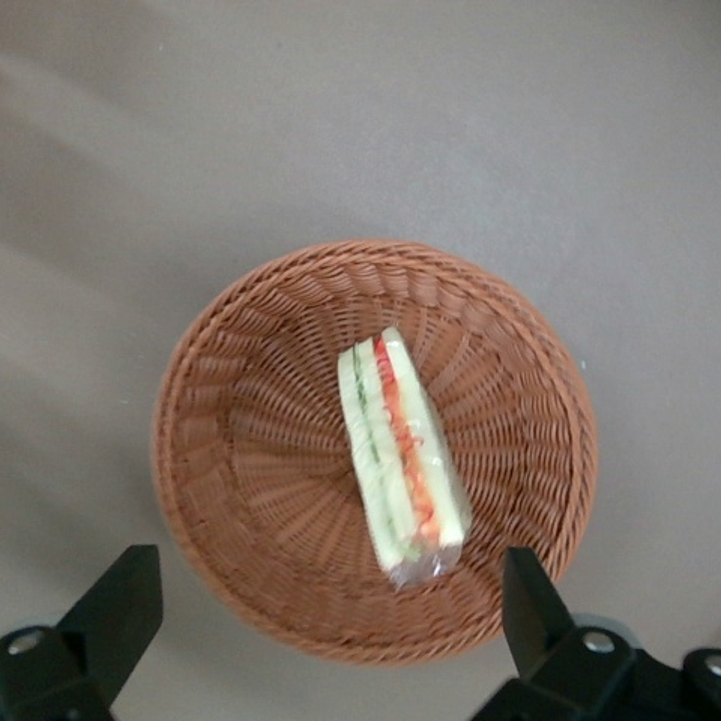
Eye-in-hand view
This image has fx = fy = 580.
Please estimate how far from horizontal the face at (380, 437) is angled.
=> 45°.
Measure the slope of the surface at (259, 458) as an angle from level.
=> 1°.
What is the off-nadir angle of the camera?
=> 11°.
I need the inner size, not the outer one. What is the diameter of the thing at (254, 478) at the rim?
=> 273 millimetres.
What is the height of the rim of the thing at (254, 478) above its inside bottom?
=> 45 millimetres.
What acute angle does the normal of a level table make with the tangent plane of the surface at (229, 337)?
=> 31°.
